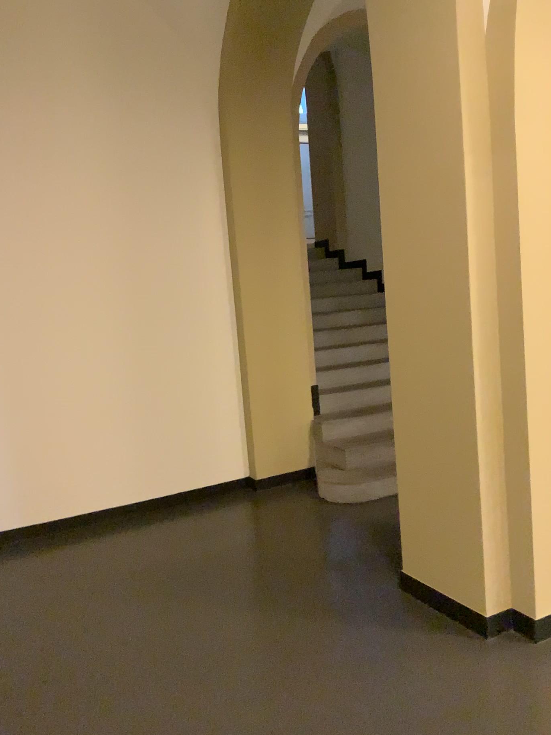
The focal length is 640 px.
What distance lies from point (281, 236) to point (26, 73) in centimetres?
204

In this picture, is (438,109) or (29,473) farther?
(29,473)

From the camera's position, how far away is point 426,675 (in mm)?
2427

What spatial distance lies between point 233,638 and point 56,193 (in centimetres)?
301

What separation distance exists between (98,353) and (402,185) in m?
2.52

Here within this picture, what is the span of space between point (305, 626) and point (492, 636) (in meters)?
0.78

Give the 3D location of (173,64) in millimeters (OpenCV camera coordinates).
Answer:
(-721, -2145, 4500)

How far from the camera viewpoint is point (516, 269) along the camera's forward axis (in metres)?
2.47

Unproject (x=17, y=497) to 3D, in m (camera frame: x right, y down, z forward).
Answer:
(-1.70, 0.86, 4.22)

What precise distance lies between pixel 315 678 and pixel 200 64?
159 inches

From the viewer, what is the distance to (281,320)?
496 cm

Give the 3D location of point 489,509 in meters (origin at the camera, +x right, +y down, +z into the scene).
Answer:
(0.86, 0.57, 2.60)

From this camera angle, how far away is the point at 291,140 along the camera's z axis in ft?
15.8

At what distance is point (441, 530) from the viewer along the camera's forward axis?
9.31 feet

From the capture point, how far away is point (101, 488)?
4480 mm

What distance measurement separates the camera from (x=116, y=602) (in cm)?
318

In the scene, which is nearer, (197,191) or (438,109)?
(438,109)

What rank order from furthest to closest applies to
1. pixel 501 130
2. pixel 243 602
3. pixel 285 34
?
pixel 285 34
pixel 243 602
pixel 501 130

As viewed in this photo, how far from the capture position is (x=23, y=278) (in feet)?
13.6

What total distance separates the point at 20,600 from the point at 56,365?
157 cm

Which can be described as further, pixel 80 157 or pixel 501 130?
pixel 80 157

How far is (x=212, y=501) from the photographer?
471cm

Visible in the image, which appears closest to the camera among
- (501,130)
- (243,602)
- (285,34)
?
(501,130)
